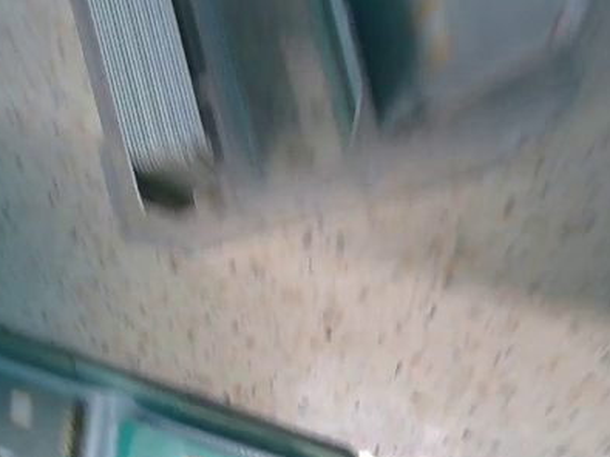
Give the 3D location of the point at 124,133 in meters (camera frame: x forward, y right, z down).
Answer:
(0.124, -0.035, -0.018)

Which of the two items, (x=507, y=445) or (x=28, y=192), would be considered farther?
(x=28, y=192)

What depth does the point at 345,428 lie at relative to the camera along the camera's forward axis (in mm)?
168

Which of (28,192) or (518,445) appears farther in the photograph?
(28,192)

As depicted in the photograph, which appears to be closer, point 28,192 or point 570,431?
point 570,431

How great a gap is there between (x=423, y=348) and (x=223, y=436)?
2.60 inches

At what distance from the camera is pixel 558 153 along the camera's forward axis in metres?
0.144

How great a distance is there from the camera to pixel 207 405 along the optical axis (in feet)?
0.614

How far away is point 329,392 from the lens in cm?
17.0

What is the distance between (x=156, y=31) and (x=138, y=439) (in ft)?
0.398

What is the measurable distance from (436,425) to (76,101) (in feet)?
0.489

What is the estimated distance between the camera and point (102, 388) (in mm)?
197

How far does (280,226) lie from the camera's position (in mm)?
174

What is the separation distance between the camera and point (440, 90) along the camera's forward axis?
4.09 inches

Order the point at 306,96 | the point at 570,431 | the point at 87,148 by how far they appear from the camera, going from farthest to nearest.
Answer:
the point at 87,148 → the point at 306,96 → the point at 570,431

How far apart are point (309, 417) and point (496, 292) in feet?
0.215

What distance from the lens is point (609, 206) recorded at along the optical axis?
5.48 inches

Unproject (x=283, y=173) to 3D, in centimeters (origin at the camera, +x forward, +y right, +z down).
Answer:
(17.3, -0.6, -1.5)

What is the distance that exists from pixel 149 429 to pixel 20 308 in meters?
0.071

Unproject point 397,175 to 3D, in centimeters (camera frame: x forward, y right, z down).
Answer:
(15.9, 2.4, -1.4)

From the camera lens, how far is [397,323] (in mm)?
161

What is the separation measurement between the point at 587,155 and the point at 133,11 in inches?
4.09

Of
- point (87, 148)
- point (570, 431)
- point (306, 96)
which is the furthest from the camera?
point (87, 148)
